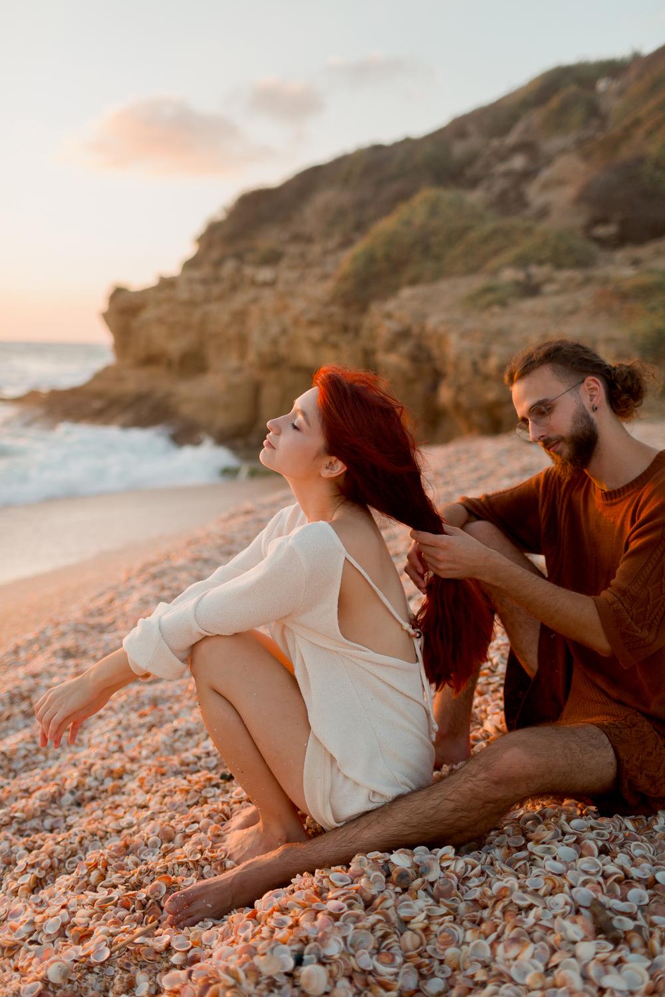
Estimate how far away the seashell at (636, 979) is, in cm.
172.5
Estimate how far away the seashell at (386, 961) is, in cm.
184.7
